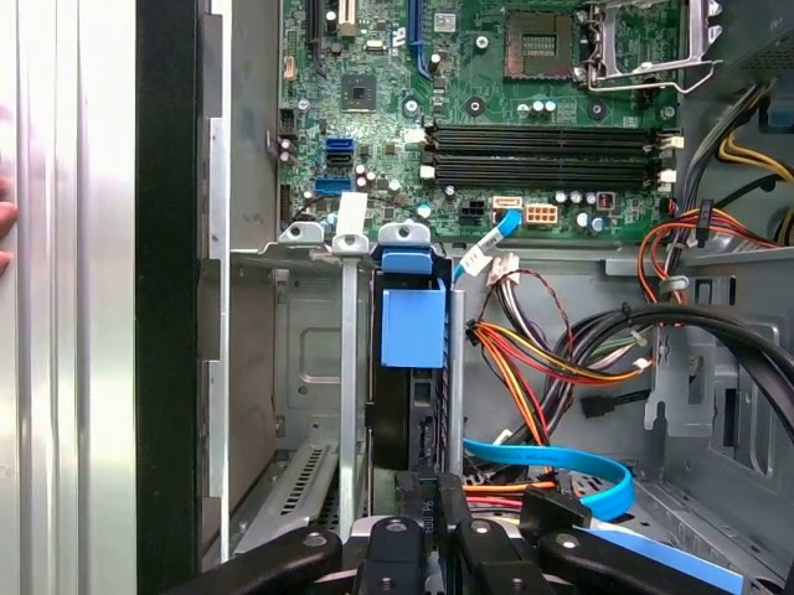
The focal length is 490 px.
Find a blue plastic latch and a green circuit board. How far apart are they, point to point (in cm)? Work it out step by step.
Blue plastic latch: pixel (414, 312), depth ≈ 16.4 cm
Green circuit board: pixel (349, 87), depth ≈ 29.9 cm
Difference across the image ≈ 14.0 cm
Depth difference = 29.9 - 16.4 = 13.5 cm
Straight-line distance = √(difference across the image² + depth difference²) = √(14.0² + 13.5²) = 19.4 cm
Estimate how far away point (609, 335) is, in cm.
27.1
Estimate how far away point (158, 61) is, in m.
0.146
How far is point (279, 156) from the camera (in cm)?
30.0
